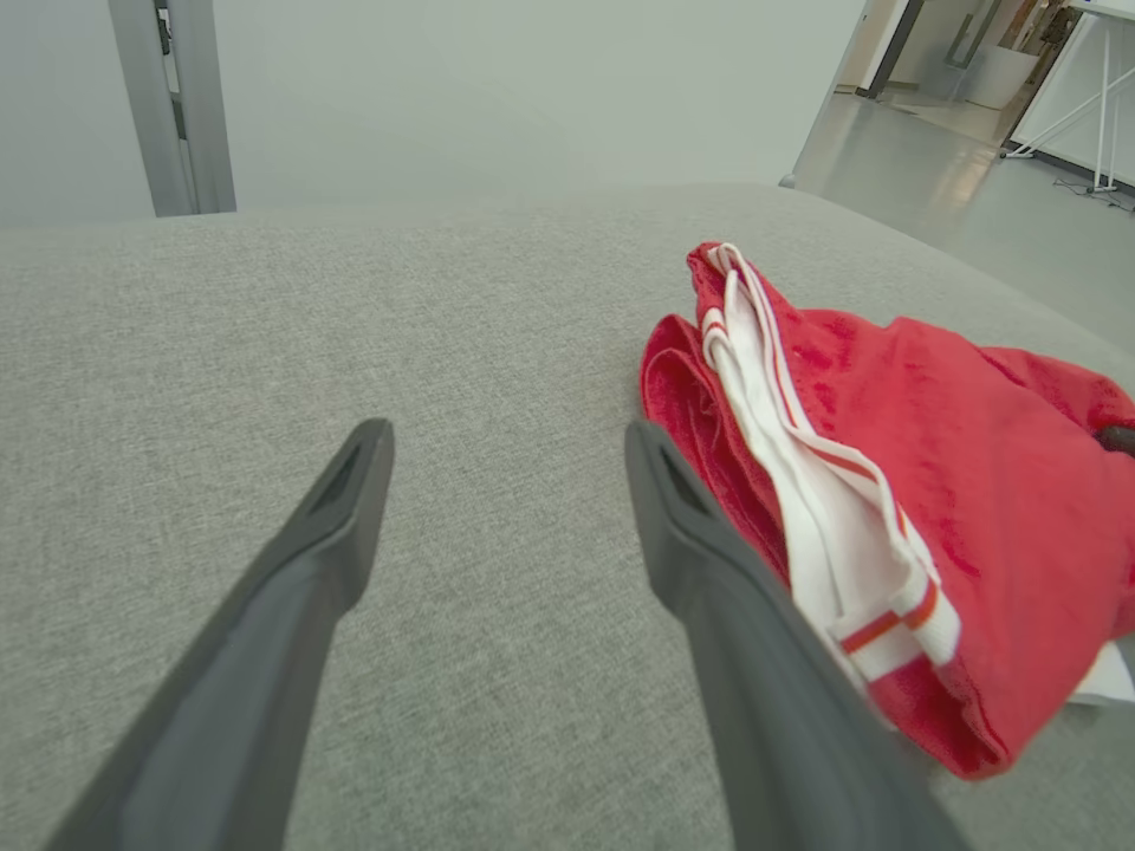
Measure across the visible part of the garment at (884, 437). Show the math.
Actual span ≈ 16.5 cm
Edge pixels: (695, 251), (1099, 648)
Apparent span = √((1099 - 695)² + (648 - 251)²) = 566 px
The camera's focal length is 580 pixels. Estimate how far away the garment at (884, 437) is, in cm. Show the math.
Distance from the camera = focal length × actual span / apparent span = 580 × 16.5 / 566 = 16.9 cm
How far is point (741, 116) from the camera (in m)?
0.88
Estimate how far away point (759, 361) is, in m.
0.20
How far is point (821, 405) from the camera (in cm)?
19.4
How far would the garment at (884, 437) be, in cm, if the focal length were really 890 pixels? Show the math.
Distance from the camera = focal length × actual span / apparent span = 890 × 16.5 / 566 = 25.9 cm
